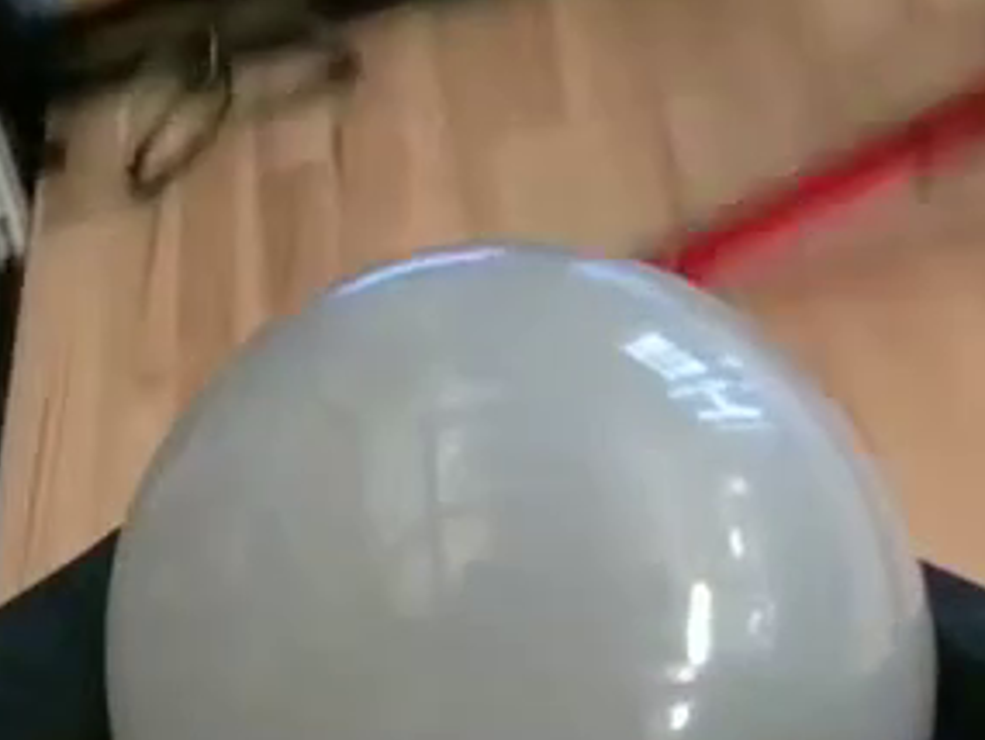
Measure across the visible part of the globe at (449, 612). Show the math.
Actual size ≈ 5.5 cm
Endpoints: (108, 612), (927, 612)
Size in pixels = 927 - 108 = 819 px
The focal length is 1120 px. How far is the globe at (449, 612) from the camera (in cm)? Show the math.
Depth = focal length × actual size / size in pixels = 1120 × 5.5 / 819 = 7.5 cm
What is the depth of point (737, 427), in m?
0.072
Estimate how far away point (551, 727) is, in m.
0.066
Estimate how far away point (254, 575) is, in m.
0.070
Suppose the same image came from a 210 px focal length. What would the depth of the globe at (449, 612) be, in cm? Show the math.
Depth = focal length × actual size / size in pixels = 210 × 5.5 / 819 = 1.4 cm
